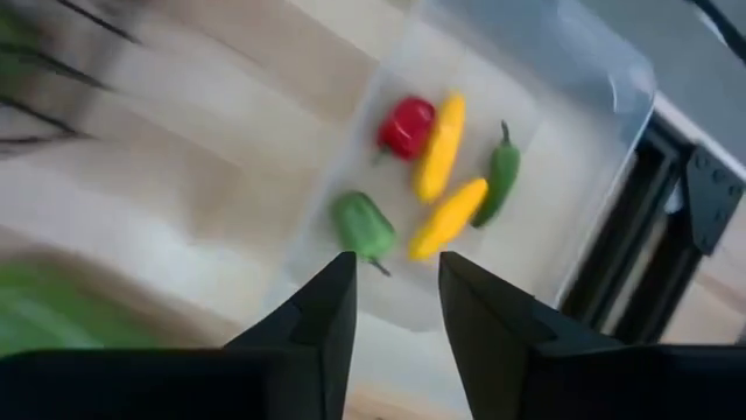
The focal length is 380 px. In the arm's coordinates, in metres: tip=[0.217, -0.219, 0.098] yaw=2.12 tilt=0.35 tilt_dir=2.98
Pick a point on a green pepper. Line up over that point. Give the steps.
Green pepper: pixel (364, 226)
Where the gripper would land: (352, 227)
Gap right in the picture: about 0.005 m
Gap up in the picture: about 0.001 m
Picture right, in the arm's axes = (cos(yaw), sin(yaw)) = (cos(2.12), sin(2.12)) = (-0.522, 0.853)
Picture up, in the arm's axes = (-sin(yaw), cos(yaw)) = (-0.853, -0.522)
Move = gap right * picture right + gap up * picture up = 0.005 * (-0.522, 0.853) + 0.001 * (-0.853, -0.522) = (-0.003, 0.004) m
Goal = tip + move = (0.217, -0.219) + (-0.003, 0.004) = (0.214, -0.215) m
Distance to move = sqrt((-0.003)^2 + 0.004^2) = 0.005 m
Lined up already (within 0.02 m)? 0.005 < 0.02, so yes
